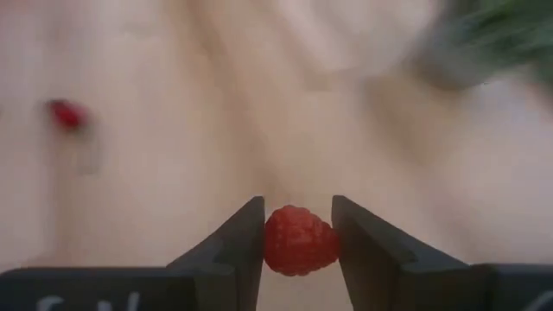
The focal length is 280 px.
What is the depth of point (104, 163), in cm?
18.7
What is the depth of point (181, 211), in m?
0.181
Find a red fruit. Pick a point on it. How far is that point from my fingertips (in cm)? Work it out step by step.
Where the fingertips would meet: pixel (301, 204), depth ~ 10.9 cm
Red fruit: pixel (302, 245), depth ~ 9.0 cm
Ahead = object depth - fingertip depth = 9.0 - 10.9 = -1.9 cm
Right of the fingertips ~ -0.1 cm
Down from the fingertips ~ 1.0 cm
Distance = sqrt(ahead**2 + right**2 + down**2) = sqrt((-1.9)**2 + (-0.1)**2 + 1.0**2) = 2.1 cm
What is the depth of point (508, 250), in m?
0.216
